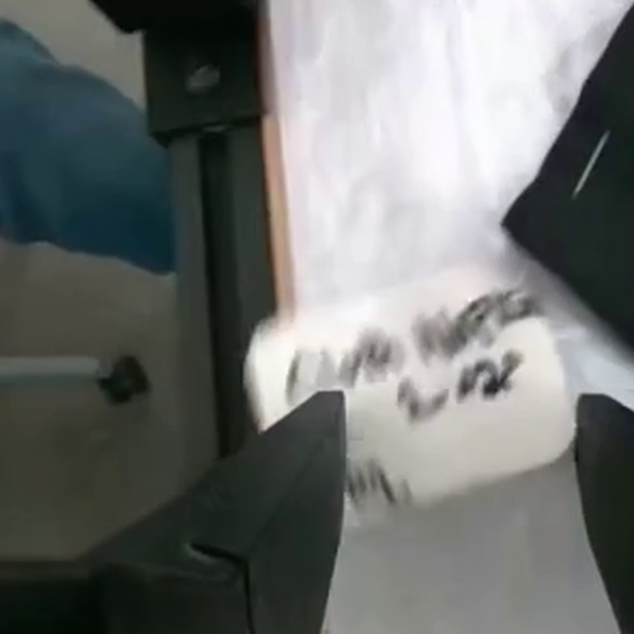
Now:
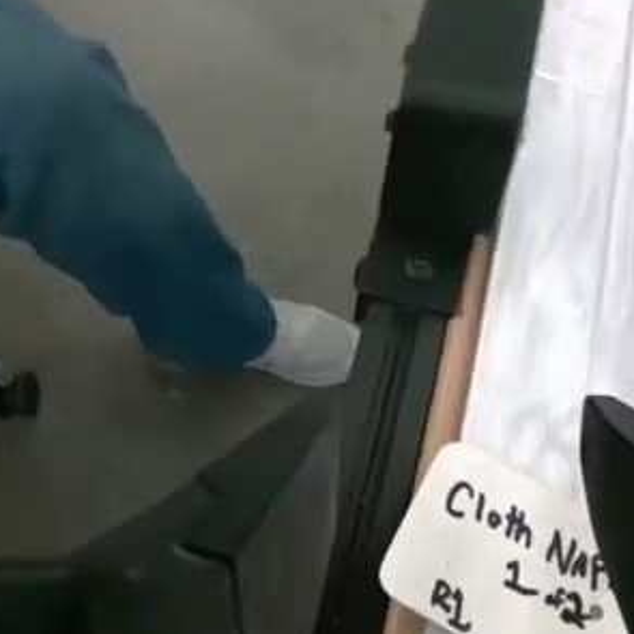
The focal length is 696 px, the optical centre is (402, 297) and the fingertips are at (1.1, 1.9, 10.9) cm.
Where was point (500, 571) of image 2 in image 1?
[395, 410]
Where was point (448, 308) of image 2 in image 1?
[252, 112]
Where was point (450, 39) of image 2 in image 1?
out of view
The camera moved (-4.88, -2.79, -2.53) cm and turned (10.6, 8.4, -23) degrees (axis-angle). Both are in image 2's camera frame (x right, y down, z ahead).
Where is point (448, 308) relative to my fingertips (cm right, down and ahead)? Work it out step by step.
Same point in image 1: (252, 112)
Lens distortion: small
Without the rotation = (252, 112) rotated by (-10.6, -8.4, 23) degrees = (212, 174)
Parallax in x = 212 - 448 = -236 px
Pixels from centre = 212 - 402 = -190 px
Depth = (focal length * move right - pixels from centre * move ahead) / parallax = (696 * (-4.88) - (-190) * (-2.53)) / (-236) = (-3396.48 - 480.7) / (-236) = -3877.18 / (-236) = 16.4 cm
Right of the camera = (x - centre x) * depth / focal length = (448 - 402) * 16.4 / 696 = 1.1 cm
Down from the camera = (y - centre y) * depth / focal length = (308 - 297) * 16.4 / 696 = 0.3 cm
From the fingertips = (right, down, depth) - fingertips = (1.1, 0.3, 16.4) - (1.1, 1.9, 10.9) = (0.0, -1.6, 5.5) cm
Would closing now pinch that exact spot? no
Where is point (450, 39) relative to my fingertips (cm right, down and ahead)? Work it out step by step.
Same point in image 1: out of view, so can't triangulate
Depth by eye: about 13.2 cm
Right of the camera = (x - centre x) * depth / focal length = (450 - 402) * 13.2 / 696 = 0.9 cm
Down from the camera = (y - centre y) * depth / focal length = (39 - 297) * 13.2 / 696 = -4.9 cm
From the fingertips = (right, down, depth) - fingertips = (0.9, -4.9, 13.2) - (1.1, 1.9, 10.9) = (-0.2, -6.8, 2.3) cm
Would closing now pinch that exact spot? no
